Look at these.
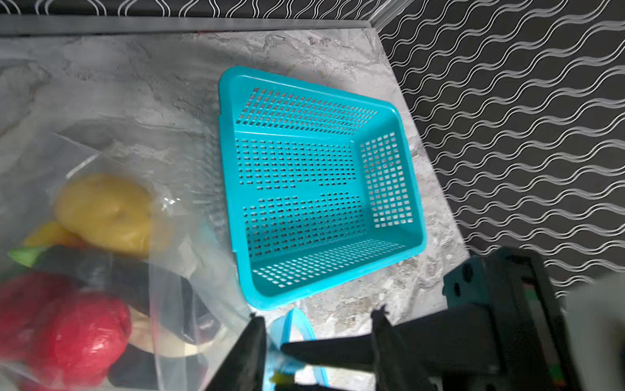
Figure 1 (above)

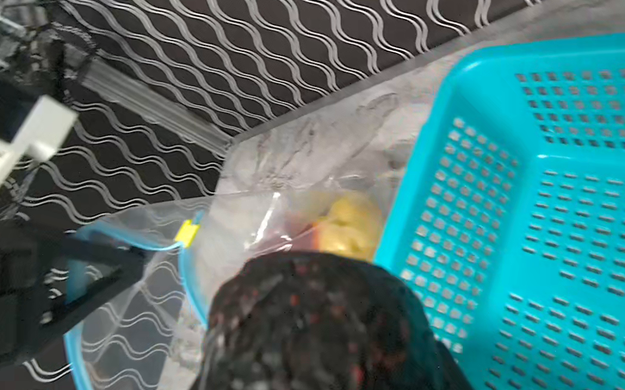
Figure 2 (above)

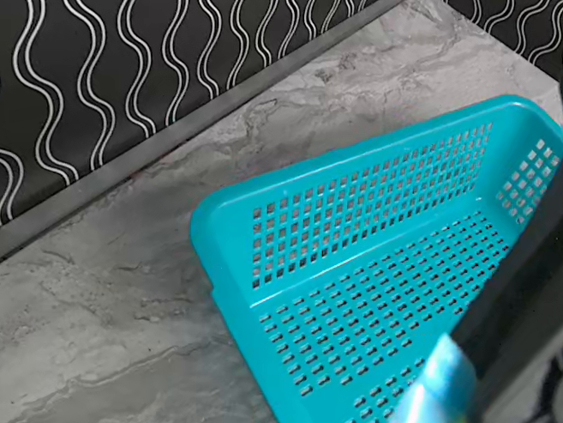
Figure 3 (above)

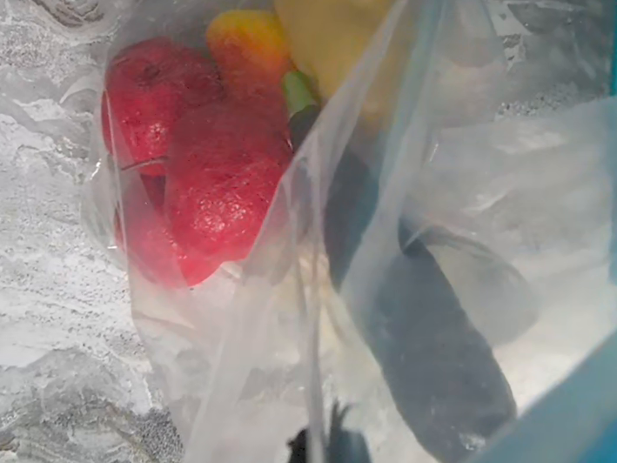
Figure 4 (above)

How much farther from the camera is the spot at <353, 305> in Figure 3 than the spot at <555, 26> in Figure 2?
11.8cm

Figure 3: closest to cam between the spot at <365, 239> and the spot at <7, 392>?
the spot at <7, 392>

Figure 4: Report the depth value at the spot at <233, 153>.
25.2cm

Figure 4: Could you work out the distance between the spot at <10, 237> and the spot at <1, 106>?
7.2cm

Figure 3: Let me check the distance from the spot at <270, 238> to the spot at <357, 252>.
10.2cm

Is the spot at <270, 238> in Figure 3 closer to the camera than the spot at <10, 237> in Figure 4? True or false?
false

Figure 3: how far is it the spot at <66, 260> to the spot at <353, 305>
21.9cm

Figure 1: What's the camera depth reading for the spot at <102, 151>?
31.1cm

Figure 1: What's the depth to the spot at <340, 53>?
59.8cm

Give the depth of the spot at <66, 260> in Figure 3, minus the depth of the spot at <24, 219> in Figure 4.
12.2cm

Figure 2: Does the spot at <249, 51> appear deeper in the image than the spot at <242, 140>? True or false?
false

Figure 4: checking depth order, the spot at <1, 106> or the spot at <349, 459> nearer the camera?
the spot at <349, 459>

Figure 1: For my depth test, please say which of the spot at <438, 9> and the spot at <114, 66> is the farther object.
the spot at <438, 9>

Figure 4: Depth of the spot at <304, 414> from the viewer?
33.2cm

